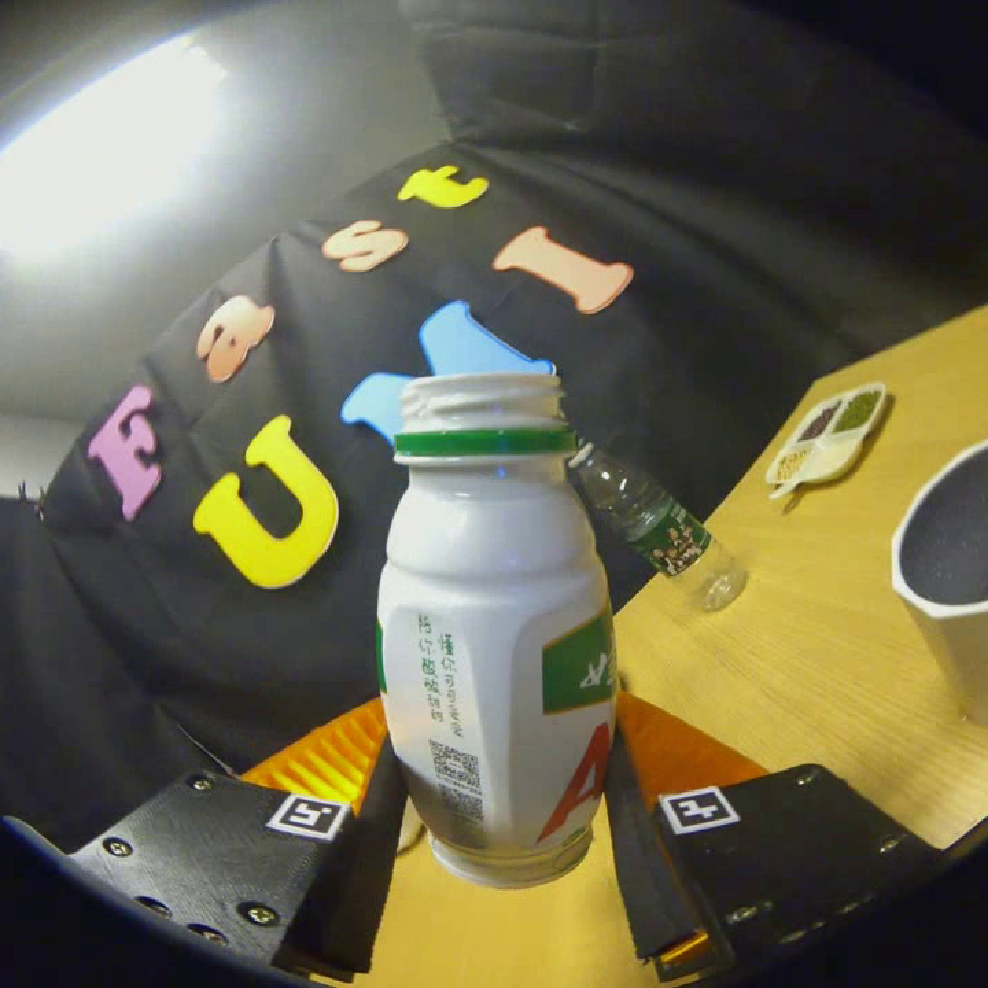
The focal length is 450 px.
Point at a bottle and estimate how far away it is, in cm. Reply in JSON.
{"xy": [493, 612], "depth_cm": 8.0}
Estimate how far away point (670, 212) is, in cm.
68.6
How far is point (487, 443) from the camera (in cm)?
8.0
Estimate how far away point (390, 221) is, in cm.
85.8
